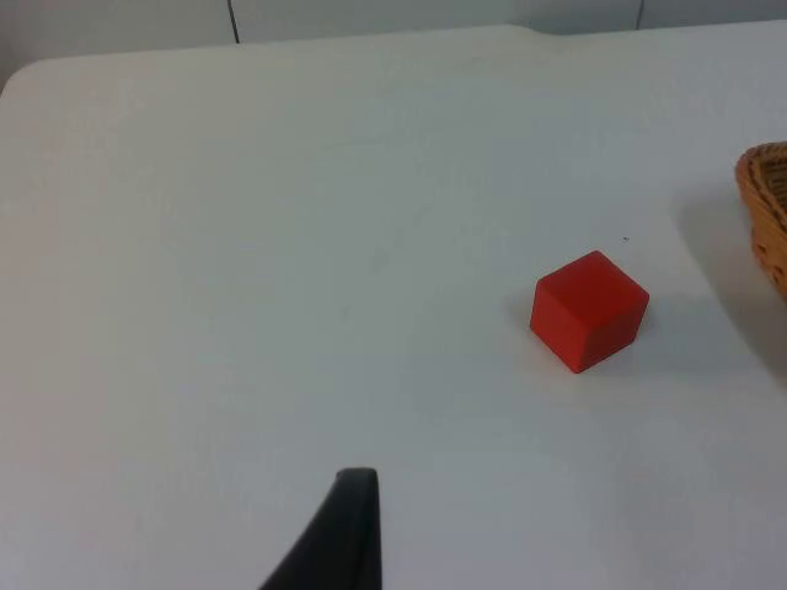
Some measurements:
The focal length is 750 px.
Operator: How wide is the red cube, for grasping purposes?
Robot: 66 mm
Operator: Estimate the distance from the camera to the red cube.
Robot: 450 mm
